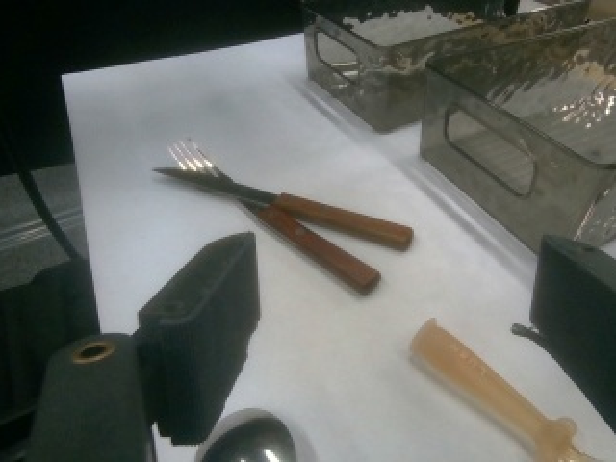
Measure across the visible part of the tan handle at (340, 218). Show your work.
Actual size ≈ 9.7 cm
Edges: (277, 199), (411, 240)
Size in the image = √((411 - 277)² + (240 - 199)²) = 140 px
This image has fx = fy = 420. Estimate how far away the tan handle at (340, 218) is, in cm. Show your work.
Depth = focal length × actual size / size in the image = 420 × 9.7 / 140 = 29.1 cm
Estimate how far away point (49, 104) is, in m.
1.179
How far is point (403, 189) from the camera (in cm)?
31.6
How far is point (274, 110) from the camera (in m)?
0.406
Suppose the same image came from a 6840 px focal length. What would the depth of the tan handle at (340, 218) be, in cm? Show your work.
Depth = focal length × actual size / size in the image = 6840 × 9.7 / 140 = 473.9 cm
